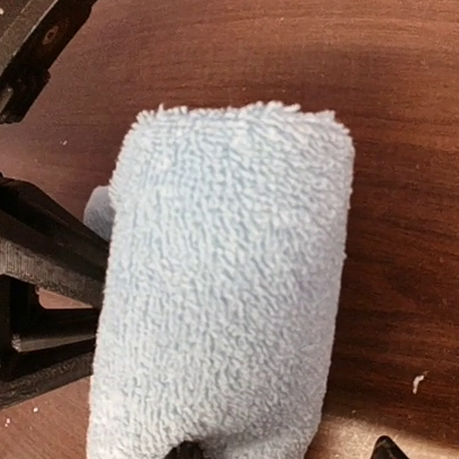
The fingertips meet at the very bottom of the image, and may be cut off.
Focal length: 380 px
<question>Give the vertical distance between the gripper's pointing direction and the blue towel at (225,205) in the hand-mounted camera view.
A: 6.5cm down B: 6.5cm up</question>
<answer>B: 6.5cm up</answer>
<question>Relative to my gripper, is the blue towel on the left or the right?
A: left B: right</question>
<answer>A: left</answer>
<question>How far should the end effector advance along its axis to be level with the blue towel? Report lengths in cm.</question>
<answer>1.0cm</answer>
